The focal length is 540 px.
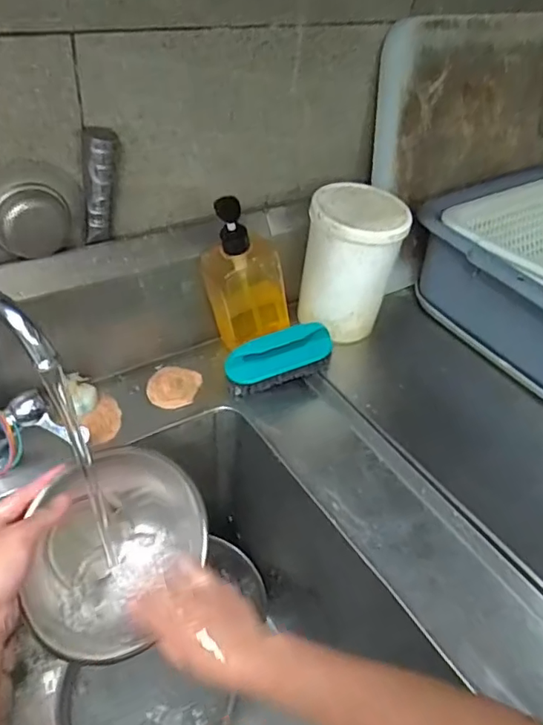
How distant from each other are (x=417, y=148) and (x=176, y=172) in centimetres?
32.4

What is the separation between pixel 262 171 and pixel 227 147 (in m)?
0.064

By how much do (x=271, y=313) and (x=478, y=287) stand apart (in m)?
0.259

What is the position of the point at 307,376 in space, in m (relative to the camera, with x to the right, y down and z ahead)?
(0.045, 0.018, 0.667)

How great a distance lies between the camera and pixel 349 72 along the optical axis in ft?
2.080

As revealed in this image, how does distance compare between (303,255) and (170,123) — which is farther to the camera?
(303,255)

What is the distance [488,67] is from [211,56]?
0.413 meters

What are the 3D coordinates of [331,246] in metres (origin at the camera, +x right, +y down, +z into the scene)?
(0.068, -0.132, 0.615)

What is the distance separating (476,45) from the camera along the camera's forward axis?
0.688 meters

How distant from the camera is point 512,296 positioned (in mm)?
625

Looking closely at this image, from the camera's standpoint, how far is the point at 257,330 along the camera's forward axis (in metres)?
0.689

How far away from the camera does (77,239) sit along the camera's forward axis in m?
0.542

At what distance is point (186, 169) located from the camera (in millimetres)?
579

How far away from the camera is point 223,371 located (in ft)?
2.168

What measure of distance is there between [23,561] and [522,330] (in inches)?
22.27

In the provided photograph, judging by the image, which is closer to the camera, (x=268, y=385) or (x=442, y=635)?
(x=442, y=635)

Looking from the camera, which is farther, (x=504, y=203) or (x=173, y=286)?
(x=504, y=203)

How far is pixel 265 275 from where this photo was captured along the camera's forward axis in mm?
619

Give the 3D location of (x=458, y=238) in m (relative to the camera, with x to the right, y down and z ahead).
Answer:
(0.226, -0.150, 0.649)

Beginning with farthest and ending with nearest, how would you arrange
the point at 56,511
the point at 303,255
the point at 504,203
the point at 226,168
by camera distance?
the point at 504,203
the point at 303,255
the point at 226,168
the point at 56,511

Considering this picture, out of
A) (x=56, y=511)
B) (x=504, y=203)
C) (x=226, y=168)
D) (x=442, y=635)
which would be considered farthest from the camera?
(x=504, y=203)

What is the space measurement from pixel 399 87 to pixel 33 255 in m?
0.460

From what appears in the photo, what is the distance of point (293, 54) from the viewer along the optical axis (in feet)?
1.872
